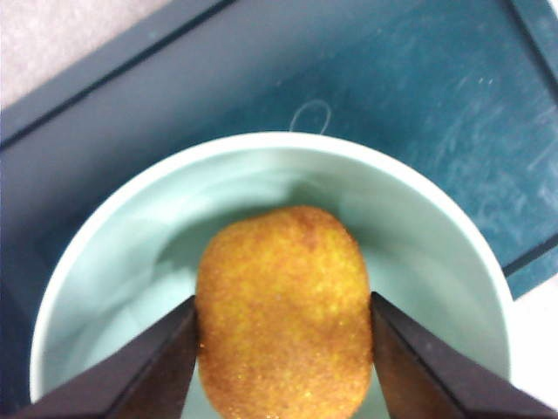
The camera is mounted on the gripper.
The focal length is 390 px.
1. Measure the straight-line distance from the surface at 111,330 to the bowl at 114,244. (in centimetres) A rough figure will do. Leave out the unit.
3
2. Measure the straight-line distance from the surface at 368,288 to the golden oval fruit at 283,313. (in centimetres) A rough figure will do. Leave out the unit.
3
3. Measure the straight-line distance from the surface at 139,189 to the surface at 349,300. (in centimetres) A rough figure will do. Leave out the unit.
6
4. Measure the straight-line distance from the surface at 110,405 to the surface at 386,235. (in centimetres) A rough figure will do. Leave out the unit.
9
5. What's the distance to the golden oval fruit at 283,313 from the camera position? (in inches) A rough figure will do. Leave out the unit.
4
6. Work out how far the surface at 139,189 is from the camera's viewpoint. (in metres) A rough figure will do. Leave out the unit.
0.09
